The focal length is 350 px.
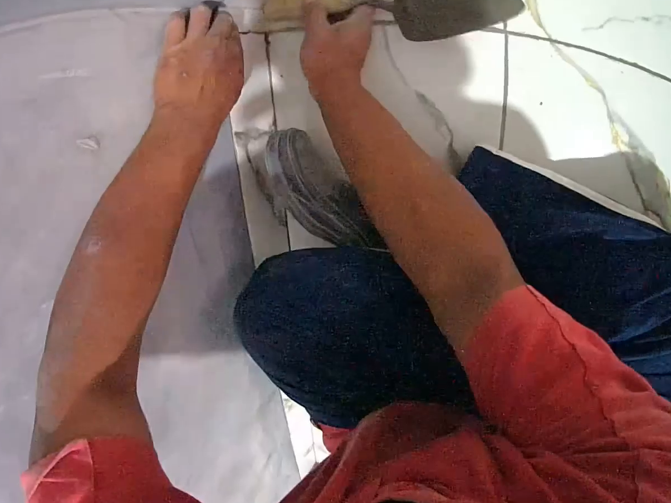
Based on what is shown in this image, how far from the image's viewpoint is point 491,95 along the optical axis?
340 mm

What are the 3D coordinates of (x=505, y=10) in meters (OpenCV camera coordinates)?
(0.158, -0.212, 0.222)

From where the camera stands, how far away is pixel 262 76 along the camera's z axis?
418mm

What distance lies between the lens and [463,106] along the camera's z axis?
361 mm

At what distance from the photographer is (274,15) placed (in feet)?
1.174

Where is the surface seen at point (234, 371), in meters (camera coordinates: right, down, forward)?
(-0.151, 0.183, 0.483)

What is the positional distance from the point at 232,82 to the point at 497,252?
29.1 centimetres

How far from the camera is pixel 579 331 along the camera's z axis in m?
0.185

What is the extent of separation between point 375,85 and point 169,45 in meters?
0.247

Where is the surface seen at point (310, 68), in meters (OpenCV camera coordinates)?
(-0.022, -0.189, 0.318)

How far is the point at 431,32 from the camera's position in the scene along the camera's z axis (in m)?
0.268

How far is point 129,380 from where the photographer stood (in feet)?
0.658

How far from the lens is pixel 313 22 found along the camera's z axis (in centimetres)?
30.7

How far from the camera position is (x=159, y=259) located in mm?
236

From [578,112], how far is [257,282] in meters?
0.422
